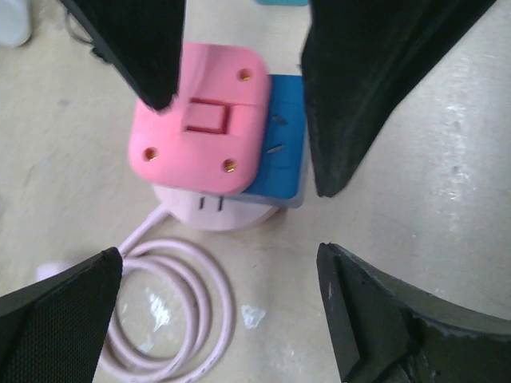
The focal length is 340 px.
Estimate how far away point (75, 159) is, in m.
0.28
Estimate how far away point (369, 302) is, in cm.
9.4
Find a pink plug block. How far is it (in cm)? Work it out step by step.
Location: (196, 144)
Endpoints: (187, 189), (213, 45)
Span in the image = √((213 - 187)² + (189 - 45)²) = 146 px
Physical span ≈ 6.4 cm
Distance from the camera = focal length · physical span / span in the image = 340 · 6.4 / 146 = 14.9 cm
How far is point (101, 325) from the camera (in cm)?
12.2
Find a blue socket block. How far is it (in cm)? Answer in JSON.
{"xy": [275, 189], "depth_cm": 15.6}
